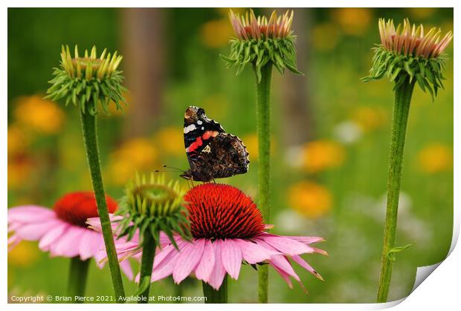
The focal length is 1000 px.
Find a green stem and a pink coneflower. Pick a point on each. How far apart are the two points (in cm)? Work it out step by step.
Green stem: pixel (265, 163), depth ≈ 44.4 cm
Pink coneflower: pixel (226, 241), depth ≈ 43.2 cm
Offset in the image plane ≈ 3.8 cm
Depth offset = 44.4 - 43.2 = 1.2 cm
Total distance = √(offset in the image plane² + depth offset²) = √(3.8² + 1.2²) = 4.0 cm
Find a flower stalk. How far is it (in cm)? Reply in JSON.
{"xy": [262, 56], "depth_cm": 44.6}
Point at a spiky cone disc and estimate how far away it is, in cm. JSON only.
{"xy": [410, 56], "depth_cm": 43.2}
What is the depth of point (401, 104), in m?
0.44
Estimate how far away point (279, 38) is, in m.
0.45
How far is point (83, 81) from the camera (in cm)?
39.7
